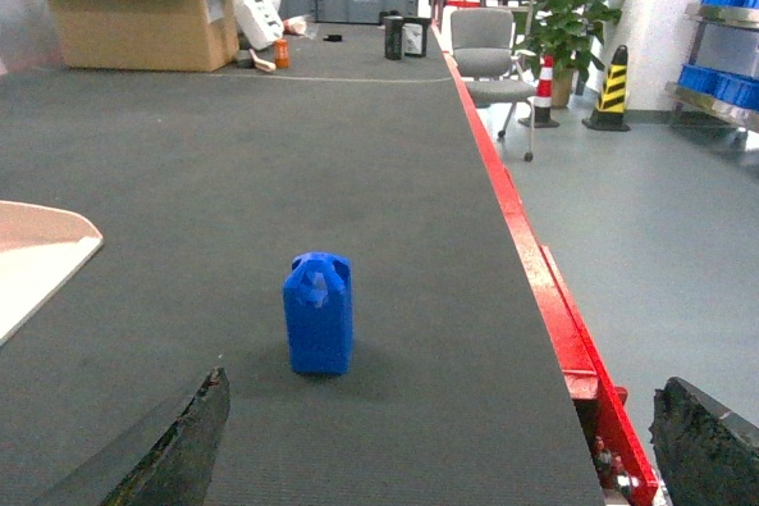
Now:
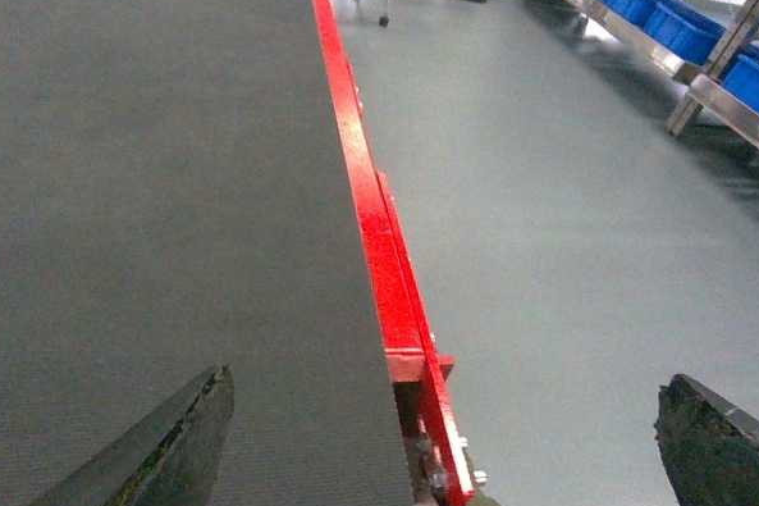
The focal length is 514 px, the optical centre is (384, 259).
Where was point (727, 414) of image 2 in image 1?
on the gripper
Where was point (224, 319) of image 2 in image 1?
[426, 340]
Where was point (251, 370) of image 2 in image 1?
[450, 374]
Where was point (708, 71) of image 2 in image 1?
out of view
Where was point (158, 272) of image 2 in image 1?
[373, 309]
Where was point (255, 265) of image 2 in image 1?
[446, 306]
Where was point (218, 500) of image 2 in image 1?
[432, 457]
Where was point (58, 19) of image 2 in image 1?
[290, 159]
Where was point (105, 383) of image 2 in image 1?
[344, 374]
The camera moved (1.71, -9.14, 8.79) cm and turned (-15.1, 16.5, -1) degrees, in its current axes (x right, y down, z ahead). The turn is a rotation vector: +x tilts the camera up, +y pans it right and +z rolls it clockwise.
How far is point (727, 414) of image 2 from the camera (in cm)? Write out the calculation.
Match in image 1: it moves with the camera, so can't triangulate
Estimated depth ≈ 8.2 cm
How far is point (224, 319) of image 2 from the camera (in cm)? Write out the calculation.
Match in image 1: (426, 340)
Lens distortion: small
With the camera's turn undone = (426, 340) rotated by (15.1, -16.5, 1) degrees = (275, 202)
Shift in y = 202 - 319 = -117 px
Pixels from centre = 202 - 259 = -57 px
Depth = (focal length · move down - pixels from centre · move ahead) / shift = (514 · (-9.14) - (-57) · 8.79) / (-117) = (-4697.96 - (-501.03)) / (-117) = -4196.93 / (-117) = 35.9 cm
